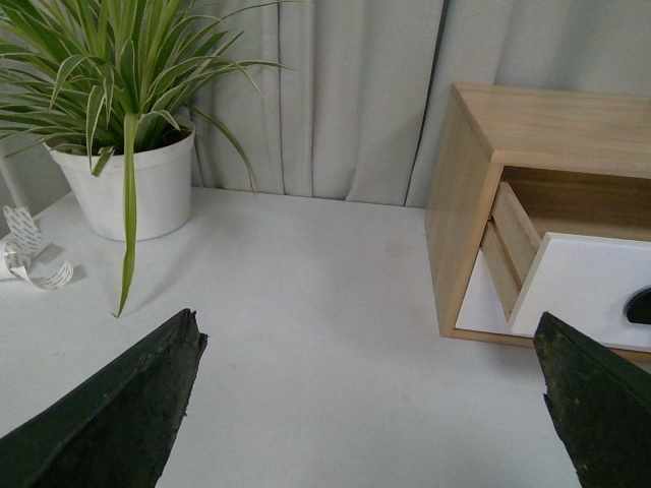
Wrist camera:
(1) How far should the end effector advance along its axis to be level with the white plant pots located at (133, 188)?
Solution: 0.305 m forward.
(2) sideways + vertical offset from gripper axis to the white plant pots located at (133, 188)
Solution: Move the gripper 0.203 m left and 0.083 m down.
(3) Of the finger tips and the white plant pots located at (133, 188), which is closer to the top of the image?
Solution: The white plant pots located at (133, 188) is closer to the top edge than the finger tips.
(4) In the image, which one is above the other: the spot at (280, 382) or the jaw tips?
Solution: In the image, the jaw tips are above the spot at (280, 382).
